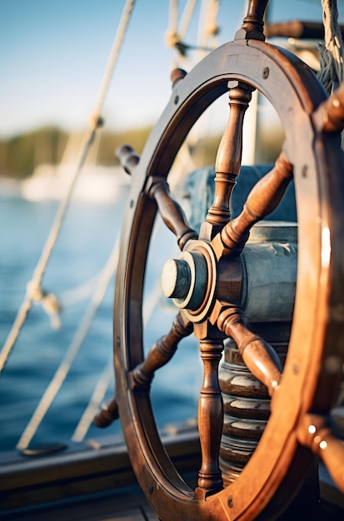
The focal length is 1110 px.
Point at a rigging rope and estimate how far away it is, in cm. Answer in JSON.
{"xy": [72, 349], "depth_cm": 431.7}
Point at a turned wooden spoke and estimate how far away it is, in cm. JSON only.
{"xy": [210, 419], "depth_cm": 225.1}
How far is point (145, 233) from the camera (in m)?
2.615
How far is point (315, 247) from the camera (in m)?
1.983
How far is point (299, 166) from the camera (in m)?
2.034
